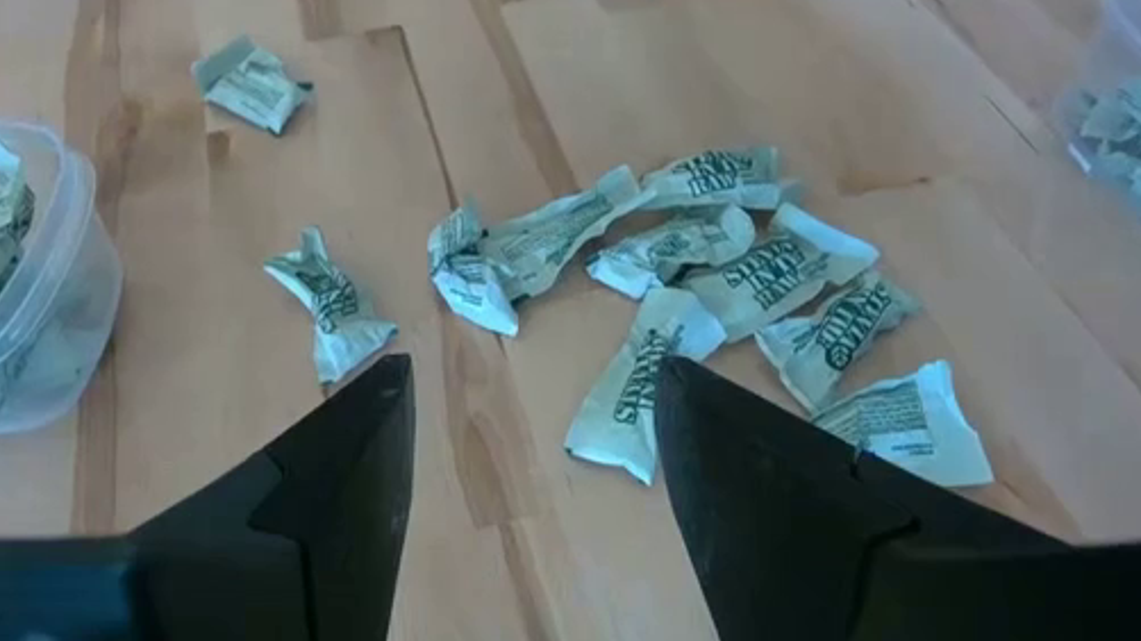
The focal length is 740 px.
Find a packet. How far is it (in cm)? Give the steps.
Location: (673, 330)
Opposite edges: (606, 464), (691, 296)
Span in pixels = sqrt((691 - 606)^2 + (464 - 296)^2) = 188 px
True span ≈ 5.7 cm
Distance = focal length * true span / span in pixels = 740 * 5.7 / 188 = 22.4 cm
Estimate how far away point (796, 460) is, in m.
0.072
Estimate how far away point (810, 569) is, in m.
0.066
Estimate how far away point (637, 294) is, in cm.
23.3
